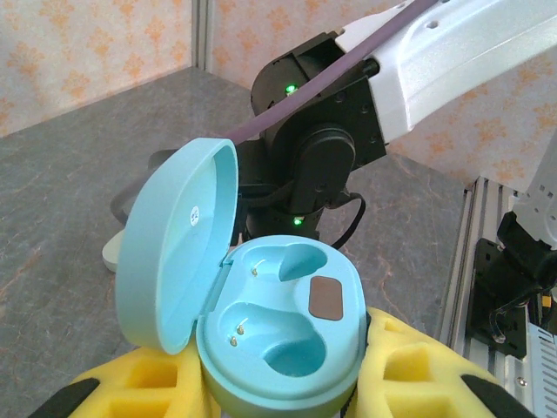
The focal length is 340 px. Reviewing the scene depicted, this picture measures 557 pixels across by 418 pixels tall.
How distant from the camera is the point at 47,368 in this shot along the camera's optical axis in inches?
12.61

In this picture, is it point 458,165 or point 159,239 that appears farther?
point 458,165

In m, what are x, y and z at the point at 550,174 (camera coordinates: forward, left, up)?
(0.333, -0.271, 0.035)

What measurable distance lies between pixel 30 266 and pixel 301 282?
0.421 m

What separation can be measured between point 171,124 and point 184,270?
626mm

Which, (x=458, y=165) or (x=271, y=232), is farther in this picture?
(x=458, y=165)

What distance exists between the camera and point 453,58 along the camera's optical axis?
0.592ft

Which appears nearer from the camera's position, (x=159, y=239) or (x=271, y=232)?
(x=159, y=239)

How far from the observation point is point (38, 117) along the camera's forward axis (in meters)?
0.597

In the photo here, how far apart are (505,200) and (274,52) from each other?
0.587 m

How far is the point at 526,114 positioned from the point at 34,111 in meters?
0.881

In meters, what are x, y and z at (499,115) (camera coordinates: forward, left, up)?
(0.644, -0.427, 0.179)

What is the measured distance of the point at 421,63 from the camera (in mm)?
176

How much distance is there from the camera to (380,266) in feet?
1.595

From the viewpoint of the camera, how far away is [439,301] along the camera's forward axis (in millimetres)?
460

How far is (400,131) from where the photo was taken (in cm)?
19.9

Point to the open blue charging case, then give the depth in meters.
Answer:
(278, 322), 0.082 meters

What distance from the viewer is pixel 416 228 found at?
1.840 ft
